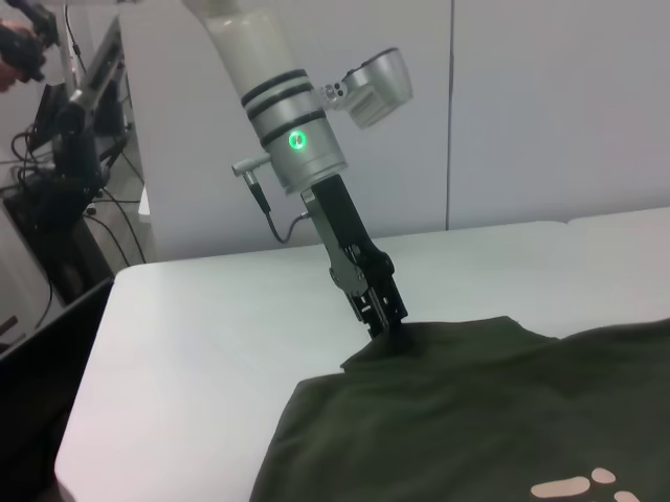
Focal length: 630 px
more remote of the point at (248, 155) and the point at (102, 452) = The point at (248, 155)
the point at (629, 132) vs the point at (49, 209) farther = The point at (49, 209)
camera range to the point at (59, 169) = 156 centimeters
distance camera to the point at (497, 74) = 82 centimeters
